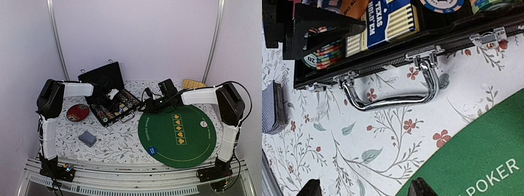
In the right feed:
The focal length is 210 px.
Along the tool's pointing axis, how far past the tip is the case handle @ <393, 100>?
A) 6.3 cm
B) 10.6 cm
-> B)
Relative to the gripper, how far over to the left or right is the case handle @ <393, 100>?
A) 2.8 cm left
B) 2.8 cm right
-> B)
